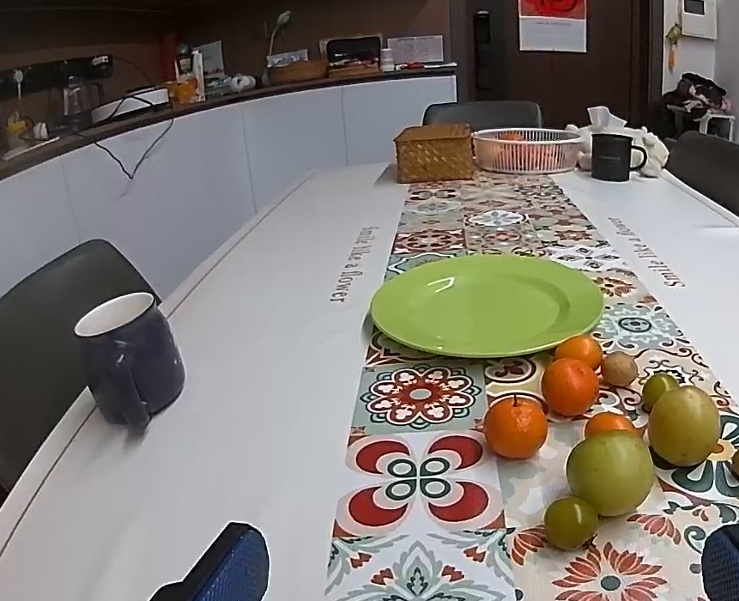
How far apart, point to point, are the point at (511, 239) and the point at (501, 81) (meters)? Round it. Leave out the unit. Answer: 2.0
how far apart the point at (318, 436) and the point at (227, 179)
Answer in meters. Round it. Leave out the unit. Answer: 1.8
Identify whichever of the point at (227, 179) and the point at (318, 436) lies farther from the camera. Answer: point at (227, 179)
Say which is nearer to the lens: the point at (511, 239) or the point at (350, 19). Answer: point at (511, 239)
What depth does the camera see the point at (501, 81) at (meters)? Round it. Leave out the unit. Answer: 2.4
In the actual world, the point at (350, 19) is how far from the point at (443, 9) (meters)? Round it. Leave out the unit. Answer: 0.4
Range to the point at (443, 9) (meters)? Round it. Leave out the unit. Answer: 2.1
